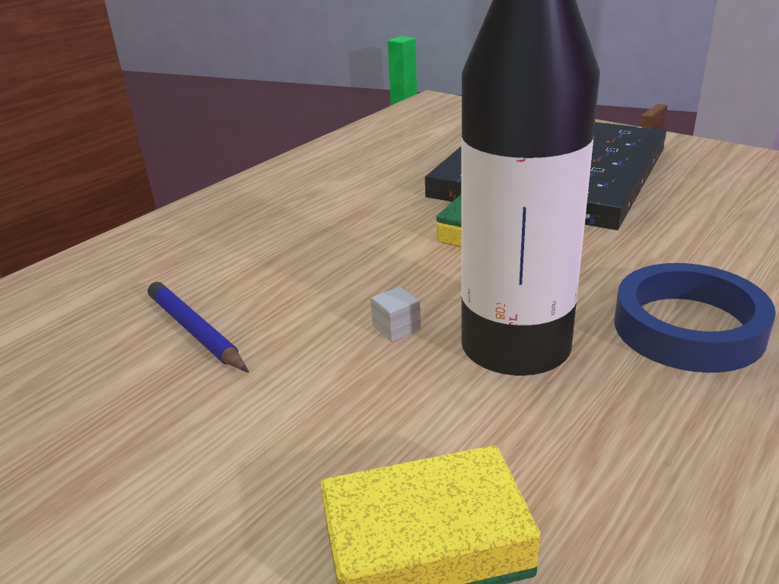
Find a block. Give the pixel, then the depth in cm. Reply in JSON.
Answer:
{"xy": [395, 313], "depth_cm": 49.5}

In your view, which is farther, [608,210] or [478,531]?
[608,210]

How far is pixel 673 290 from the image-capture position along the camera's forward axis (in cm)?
52.9

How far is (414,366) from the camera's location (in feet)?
1.575

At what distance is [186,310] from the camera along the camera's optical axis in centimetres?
52.8

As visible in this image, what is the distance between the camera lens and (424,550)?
318 millimetres

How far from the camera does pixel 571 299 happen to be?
17.78 inches

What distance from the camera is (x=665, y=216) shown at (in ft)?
2.123

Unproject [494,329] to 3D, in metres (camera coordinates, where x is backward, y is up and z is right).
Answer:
(-0.454, -0.024, 0.066)

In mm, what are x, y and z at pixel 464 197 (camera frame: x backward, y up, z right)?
(-431, 57, 45)

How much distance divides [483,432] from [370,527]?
0.116m

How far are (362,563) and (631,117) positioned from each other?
3.174 metres

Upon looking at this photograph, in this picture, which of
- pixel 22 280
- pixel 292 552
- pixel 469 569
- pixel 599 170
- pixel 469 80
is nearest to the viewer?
pixel 469 569

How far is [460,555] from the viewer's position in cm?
31.8

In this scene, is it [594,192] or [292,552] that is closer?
[292,552]

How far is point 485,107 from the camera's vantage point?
38.4 cm

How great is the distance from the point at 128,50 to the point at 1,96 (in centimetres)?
296.7

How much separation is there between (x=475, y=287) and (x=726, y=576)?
205 millimetres
